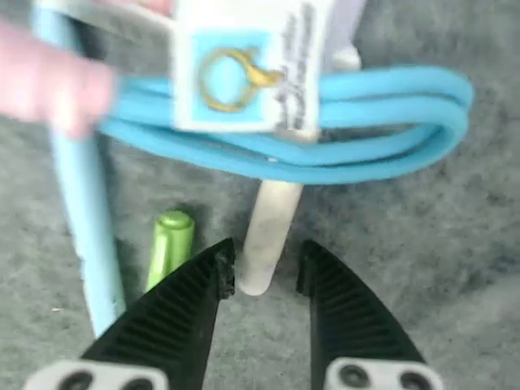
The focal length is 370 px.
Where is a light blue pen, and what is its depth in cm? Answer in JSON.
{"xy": [81, 219], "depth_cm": 11.6}
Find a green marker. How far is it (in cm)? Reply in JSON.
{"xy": [166, 243], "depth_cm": 11.6}
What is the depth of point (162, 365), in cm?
8.0
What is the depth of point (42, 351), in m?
0.139
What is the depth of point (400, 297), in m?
0.132
